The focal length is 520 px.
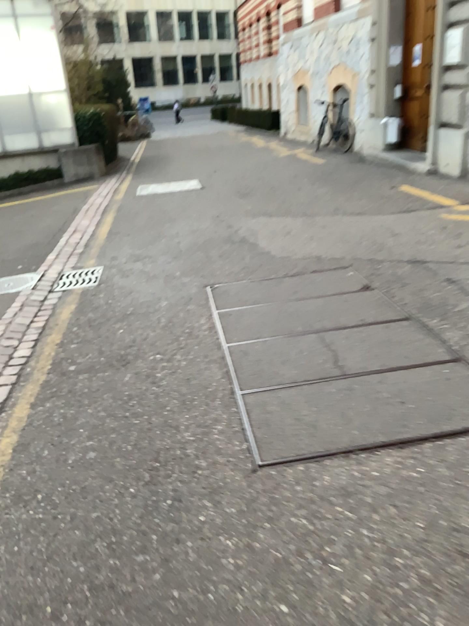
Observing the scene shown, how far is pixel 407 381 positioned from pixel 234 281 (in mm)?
1936

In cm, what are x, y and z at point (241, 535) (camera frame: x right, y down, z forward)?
(3, 76, 173)

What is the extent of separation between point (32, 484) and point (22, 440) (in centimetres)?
35

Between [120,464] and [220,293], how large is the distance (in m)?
2.00

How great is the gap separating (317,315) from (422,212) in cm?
224

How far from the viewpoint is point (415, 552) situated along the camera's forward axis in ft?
5.20

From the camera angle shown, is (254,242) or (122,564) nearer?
(122,564)

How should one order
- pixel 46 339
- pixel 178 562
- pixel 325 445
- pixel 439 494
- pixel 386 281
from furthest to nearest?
pixel 386 281, pixel 46 339, pixel 325 445, pixel 439 494, pixel 178 562

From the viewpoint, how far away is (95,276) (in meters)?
4.61

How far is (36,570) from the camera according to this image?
1686 mm

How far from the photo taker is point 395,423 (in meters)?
2.24

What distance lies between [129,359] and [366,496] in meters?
1.68

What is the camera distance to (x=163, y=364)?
297cm

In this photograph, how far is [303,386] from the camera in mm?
2588

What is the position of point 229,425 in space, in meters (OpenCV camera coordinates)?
(-0.02, 0.53, 2.33)

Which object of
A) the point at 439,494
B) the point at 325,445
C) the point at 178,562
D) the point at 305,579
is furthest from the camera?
the point at 325,445

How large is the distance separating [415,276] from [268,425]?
2076mm

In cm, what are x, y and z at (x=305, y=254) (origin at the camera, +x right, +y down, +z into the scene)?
(61, -44, 441)

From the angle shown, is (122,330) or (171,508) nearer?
(171,508)

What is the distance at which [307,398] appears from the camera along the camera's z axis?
8.14 ft

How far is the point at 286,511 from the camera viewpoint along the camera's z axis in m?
1.81

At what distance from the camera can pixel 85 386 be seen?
279 cm
